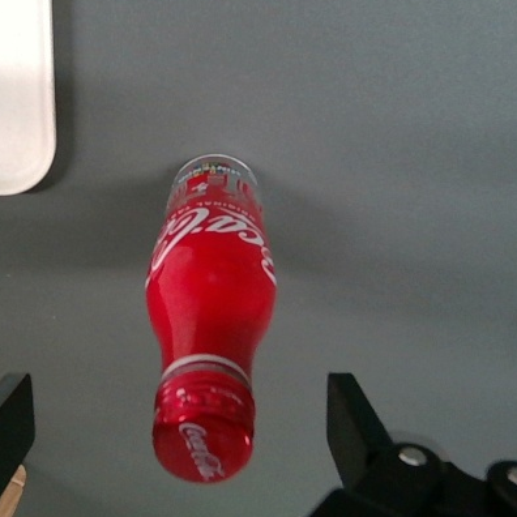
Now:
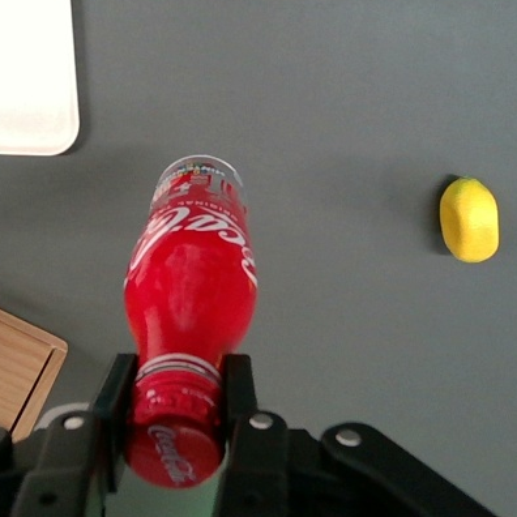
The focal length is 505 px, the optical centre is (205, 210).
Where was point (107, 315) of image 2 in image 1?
[88, 431]
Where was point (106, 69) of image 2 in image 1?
[106, 53]
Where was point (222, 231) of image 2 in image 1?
moved
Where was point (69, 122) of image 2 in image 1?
[40, 144]
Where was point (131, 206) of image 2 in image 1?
[134, 279]
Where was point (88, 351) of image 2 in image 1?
[58, 479]
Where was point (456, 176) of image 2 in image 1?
out of view
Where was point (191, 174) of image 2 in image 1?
moved
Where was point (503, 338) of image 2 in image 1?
out of view
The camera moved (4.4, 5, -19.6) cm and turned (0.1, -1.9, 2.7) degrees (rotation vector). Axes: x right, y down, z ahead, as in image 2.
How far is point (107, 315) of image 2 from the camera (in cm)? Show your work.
In image 1: (88, 431)
Lens distortion: small
Corrected for the turn = (88, 431) rotated by (-0.1, 1.9, -2.7) degrees = (116, 435)
Disparity in y = 435 − 315 = 120 px
Pixels from centre = 435 − 210 = 225 px
Depth = (focal length × move down − pixels from centre × move ahead) / disparity = (505 × 5 − 225 × (-19.6)) / 120 = (2525 − (-4410)) / 120 = 6935 / 120 = 57.8 cm
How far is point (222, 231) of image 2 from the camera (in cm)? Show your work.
In image 1: it moved, so can't triangulate
Depth by eye ≈ 19.0 cm
